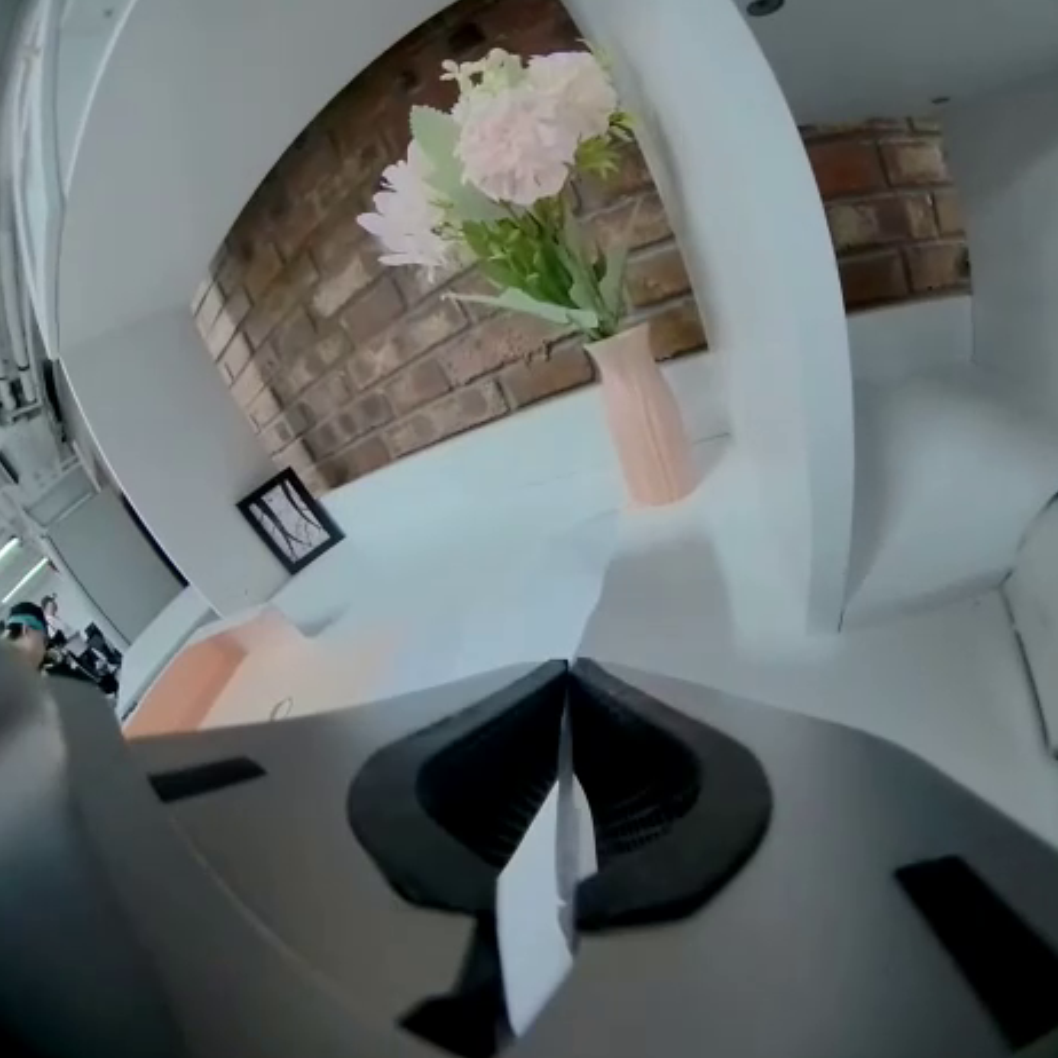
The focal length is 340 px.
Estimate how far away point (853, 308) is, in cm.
27.3
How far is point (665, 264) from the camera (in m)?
0.303
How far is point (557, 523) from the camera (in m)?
0.299
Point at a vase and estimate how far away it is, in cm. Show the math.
Location: (646, 413)
Edge pixels: (608, 427), (678, 406)
Apparent size = √((678 - 608)² + (427 - 406)²) = 73 px
Actual size ≈ 5.1 cm
Distance = focal length × actual size / apparent size = 340 × 5.1 / 73 = 23.8 cm
